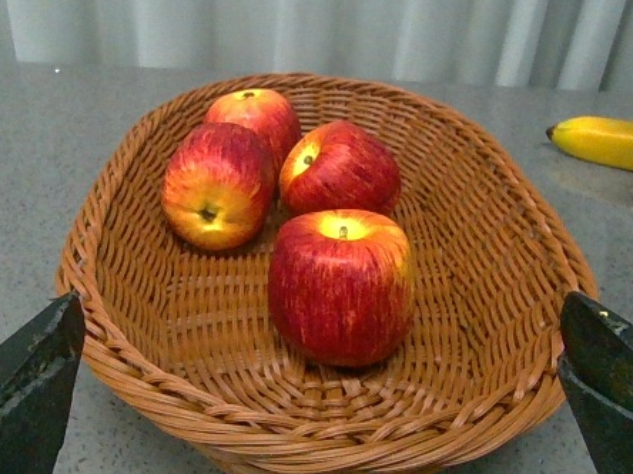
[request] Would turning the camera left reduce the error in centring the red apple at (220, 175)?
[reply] yes
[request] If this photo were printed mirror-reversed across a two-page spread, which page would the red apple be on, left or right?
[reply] right
